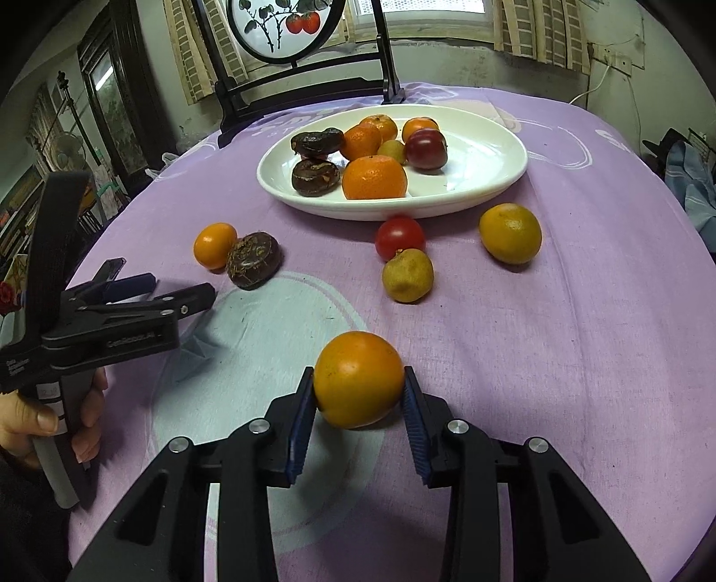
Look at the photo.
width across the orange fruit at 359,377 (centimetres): 4
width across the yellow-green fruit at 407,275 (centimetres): 3
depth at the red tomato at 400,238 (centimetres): 15
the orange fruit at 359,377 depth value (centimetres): 10
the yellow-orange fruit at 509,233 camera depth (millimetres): 137
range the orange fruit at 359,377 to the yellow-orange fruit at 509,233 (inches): 5
